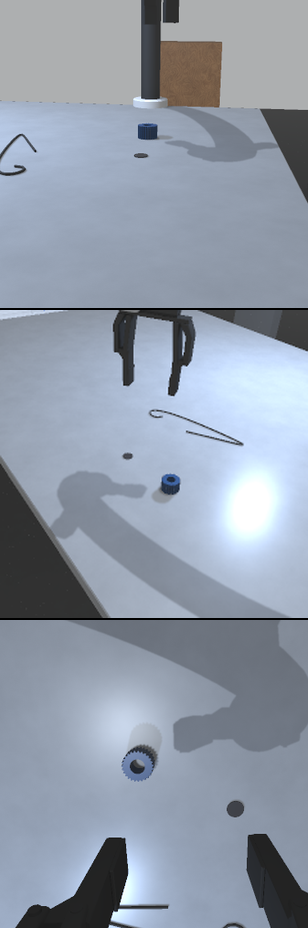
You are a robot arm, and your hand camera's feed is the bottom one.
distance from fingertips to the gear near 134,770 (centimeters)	19.2
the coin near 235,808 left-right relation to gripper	right
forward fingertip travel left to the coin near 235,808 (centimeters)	19.7
